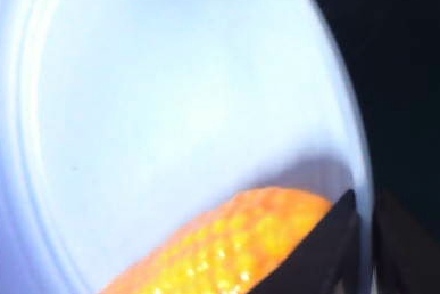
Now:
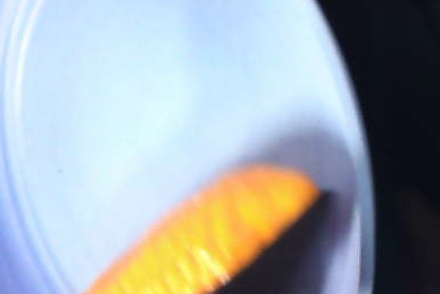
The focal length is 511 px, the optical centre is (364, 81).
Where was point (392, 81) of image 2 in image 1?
out of view
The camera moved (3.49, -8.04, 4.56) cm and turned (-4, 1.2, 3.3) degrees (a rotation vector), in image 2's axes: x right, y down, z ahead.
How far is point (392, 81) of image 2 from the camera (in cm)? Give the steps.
Match in image 1: out of view, so can't triangulate
Depth ≈ 13.5 cm
